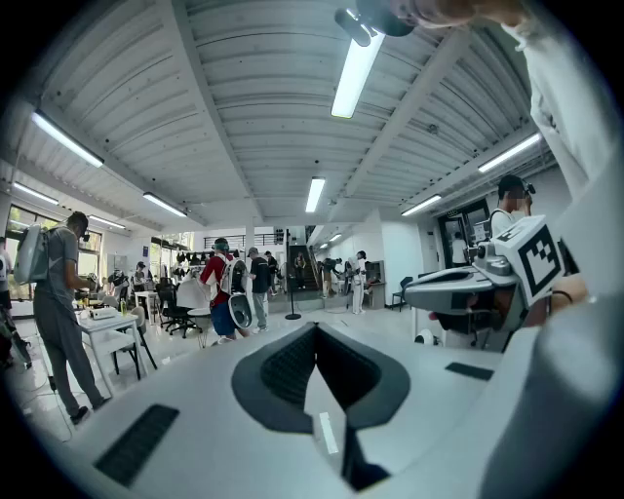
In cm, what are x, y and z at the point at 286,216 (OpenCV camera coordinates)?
(-73.1, -98.1, 421.8)

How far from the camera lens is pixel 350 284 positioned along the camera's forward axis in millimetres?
3418

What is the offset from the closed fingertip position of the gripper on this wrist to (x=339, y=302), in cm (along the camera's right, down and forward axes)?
(82.3, 146.8, 392.9)

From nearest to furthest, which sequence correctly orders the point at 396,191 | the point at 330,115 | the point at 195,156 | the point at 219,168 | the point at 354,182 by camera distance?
the point at 330,115 < the point at 195,156 < the point at 219,168 < the point at 354,182 < the point at 396,191

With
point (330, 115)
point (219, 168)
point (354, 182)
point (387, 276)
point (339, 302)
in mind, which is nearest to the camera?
point (330, 115)

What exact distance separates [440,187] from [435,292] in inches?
144.17

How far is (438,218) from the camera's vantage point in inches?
152.14

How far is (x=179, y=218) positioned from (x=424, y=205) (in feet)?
20.013

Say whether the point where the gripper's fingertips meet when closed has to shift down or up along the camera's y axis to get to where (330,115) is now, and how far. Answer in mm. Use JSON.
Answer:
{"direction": "up", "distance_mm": 1544}

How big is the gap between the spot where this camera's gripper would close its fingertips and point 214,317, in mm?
1946

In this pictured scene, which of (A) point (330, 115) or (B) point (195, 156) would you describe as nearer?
(A) point (330, 115)

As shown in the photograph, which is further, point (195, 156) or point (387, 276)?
point (387, 276)

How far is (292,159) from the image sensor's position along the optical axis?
1980 mm

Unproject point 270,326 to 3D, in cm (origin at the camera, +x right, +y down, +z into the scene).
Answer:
(-85.5, 163.5, 283.4)

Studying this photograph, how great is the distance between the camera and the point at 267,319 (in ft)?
10.935

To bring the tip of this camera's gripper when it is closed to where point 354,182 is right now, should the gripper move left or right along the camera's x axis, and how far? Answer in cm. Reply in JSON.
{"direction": "right", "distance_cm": 77.2}

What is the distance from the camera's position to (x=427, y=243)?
369.2cm

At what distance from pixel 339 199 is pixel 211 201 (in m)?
2.763

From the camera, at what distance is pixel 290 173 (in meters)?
2.328

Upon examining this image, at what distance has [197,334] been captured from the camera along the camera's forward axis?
215.7 centimetres

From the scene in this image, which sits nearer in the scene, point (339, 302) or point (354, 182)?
point (354, 182)

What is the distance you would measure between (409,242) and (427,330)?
2968 millimetres

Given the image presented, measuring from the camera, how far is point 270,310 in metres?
3.936

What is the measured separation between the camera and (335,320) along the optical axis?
3.031 m

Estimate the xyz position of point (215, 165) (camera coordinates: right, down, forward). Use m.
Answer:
(-1.466, -1.314, 1.842)

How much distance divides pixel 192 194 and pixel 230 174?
1.159 meters

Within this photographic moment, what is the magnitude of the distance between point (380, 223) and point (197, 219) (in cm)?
494.4
